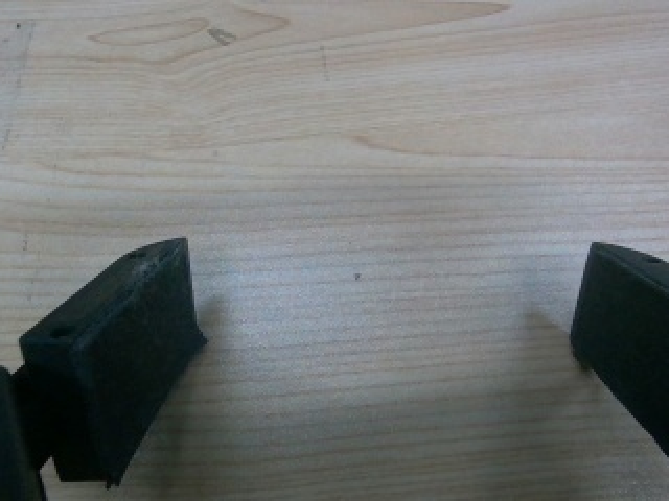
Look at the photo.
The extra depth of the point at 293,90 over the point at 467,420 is 1.6 inches.
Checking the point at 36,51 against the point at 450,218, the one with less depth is the point at 450,218.
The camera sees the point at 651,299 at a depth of 2.7 inches.
